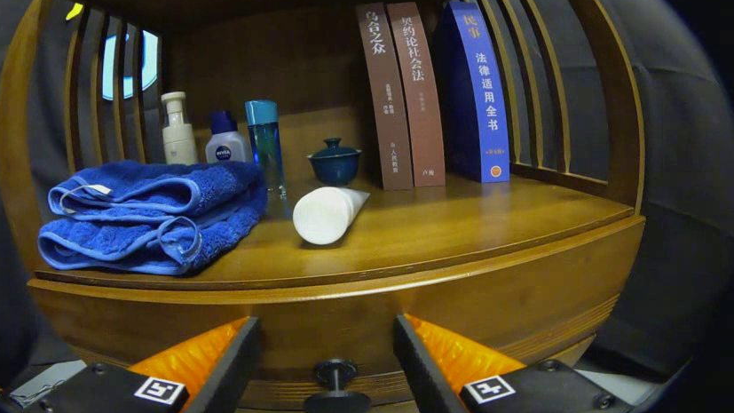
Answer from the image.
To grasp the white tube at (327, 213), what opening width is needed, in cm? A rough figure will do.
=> About 4cm.
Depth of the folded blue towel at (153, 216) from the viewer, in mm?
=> About 181mm.
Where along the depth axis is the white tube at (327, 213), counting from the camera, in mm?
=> About 188mm.
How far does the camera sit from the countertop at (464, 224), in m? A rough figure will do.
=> About 0.19m.
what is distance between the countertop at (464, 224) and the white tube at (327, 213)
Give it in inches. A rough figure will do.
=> About 4in.
